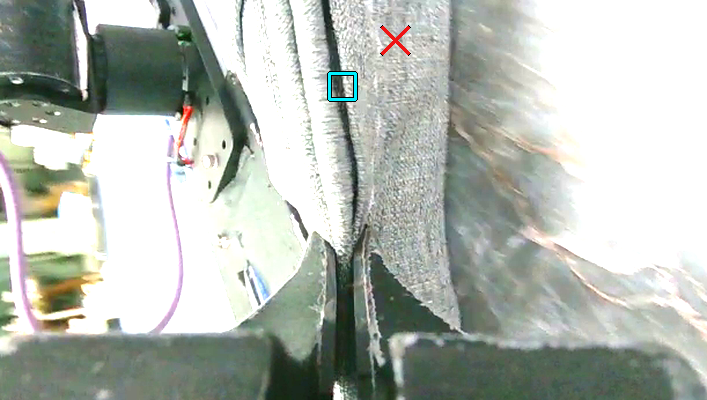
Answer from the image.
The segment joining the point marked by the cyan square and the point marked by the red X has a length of 29 mm.
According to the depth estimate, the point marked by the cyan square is 130 mm from the camera.
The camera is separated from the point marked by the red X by 147 mm.
